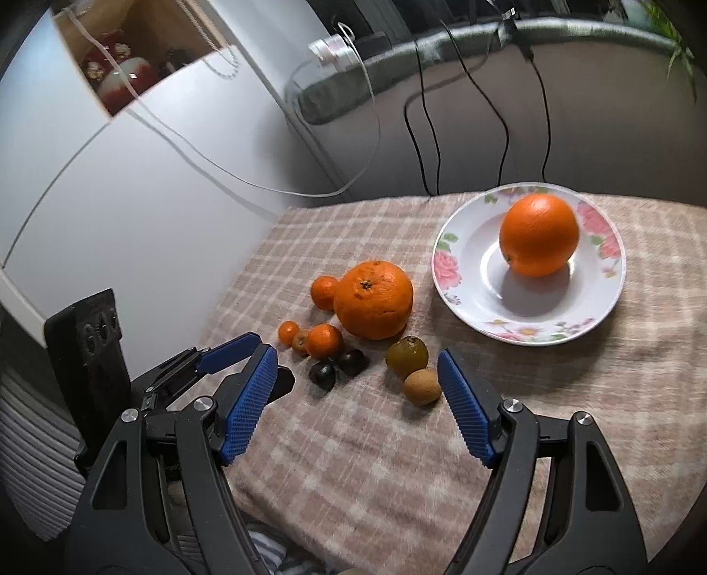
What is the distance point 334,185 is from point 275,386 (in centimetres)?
58.9

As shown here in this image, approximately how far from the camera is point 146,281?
356mm

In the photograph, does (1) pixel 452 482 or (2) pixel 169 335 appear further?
(2) pixel 169 335

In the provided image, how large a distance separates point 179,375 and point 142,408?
0.046 metres

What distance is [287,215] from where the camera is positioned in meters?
0.529

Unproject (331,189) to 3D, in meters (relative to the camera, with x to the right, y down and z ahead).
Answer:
(-0.062, -0.225, 0.653)

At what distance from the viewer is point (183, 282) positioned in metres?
0.411

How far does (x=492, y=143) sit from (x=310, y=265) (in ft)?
1.161

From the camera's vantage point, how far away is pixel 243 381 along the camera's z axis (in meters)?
0.085

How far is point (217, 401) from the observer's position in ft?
0.241

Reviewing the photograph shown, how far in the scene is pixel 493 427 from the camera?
6.4 centimetres

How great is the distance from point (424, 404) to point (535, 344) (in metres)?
0.095

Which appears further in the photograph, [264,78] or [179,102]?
[264,78]

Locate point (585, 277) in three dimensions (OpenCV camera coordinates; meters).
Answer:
(0.191, -0.002, 0.166)

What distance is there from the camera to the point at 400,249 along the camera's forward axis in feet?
1.043

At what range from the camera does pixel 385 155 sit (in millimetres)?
501

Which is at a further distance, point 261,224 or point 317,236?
point 261,224
